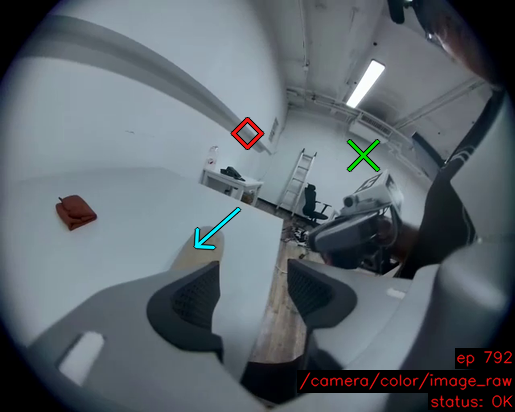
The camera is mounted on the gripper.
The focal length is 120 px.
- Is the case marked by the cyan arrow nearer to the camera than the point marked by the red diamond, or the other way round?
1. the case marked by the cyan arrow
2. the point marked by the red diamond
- 1. the case marked by the cyan arrow
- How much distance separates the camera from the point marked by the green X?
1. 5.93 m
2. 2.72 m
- 2. 2.72 m
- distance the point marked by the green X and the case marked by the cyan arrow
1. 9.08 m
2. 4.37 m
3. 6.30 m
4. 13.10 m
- 2. 4.37 m
